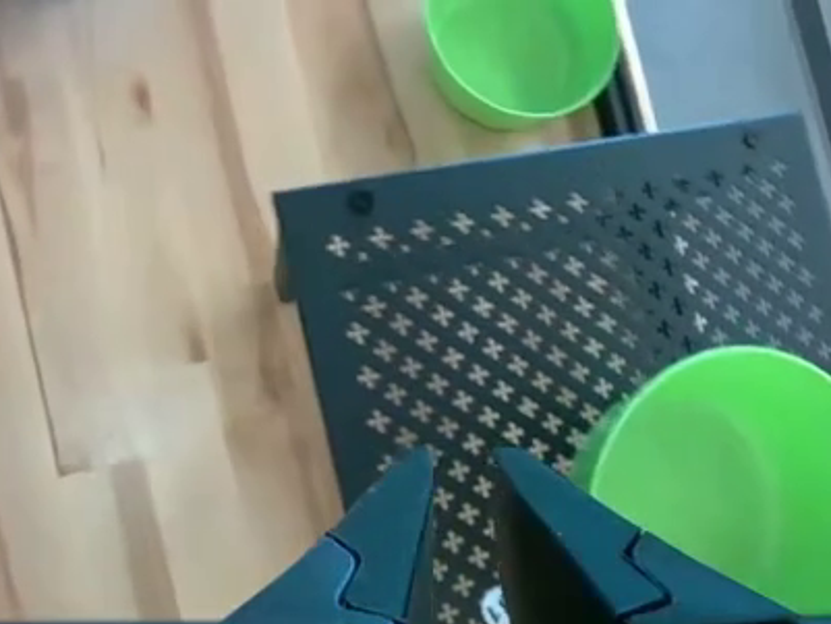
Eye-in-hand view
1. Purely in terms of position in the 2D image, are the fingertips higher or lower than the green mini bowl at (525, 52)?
lower
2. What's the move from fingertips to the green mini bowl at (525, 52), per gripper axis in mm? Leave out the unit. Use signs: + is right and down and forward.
[60, -95, 378]
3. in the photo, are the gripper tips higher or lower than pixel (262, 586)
higher
